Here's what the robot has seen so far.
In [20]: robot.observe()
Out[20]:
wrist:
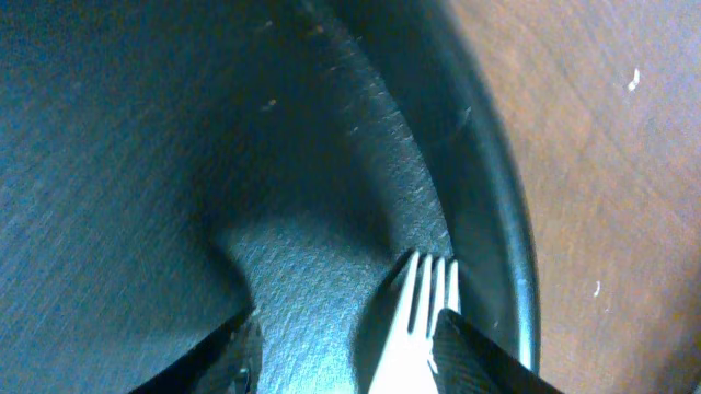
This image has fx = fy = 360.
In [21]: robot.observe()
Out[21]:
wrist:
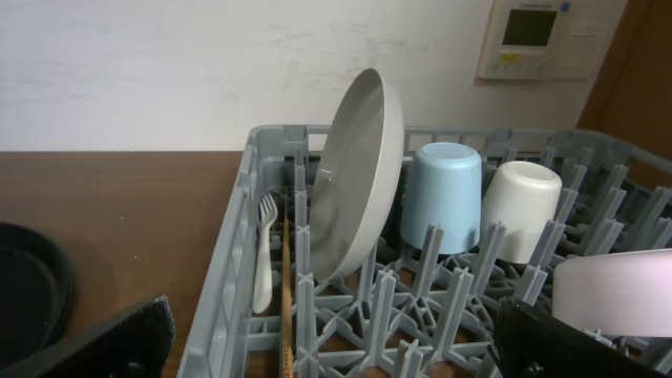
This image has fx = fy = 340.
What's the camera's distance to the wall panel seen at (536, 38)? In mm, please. about 575 mm
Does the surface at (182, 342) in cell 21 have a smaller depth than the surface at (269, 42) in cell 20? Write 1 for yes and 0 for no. 0
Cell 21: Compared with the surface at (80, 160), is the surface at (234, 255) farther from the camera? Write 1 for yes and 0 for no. 0
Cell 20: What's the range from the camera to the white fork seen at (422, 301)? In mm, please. about 123 mm
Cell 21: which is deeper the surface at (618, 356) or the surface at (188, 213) the surface at (188, 213)
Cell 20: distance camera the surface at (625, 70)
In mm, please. about 138 mm
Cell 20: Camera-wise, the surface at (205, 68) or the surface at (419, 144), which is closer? the surface at (205, 68)
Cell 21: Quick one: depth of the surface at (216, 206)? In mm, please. about 456 mm
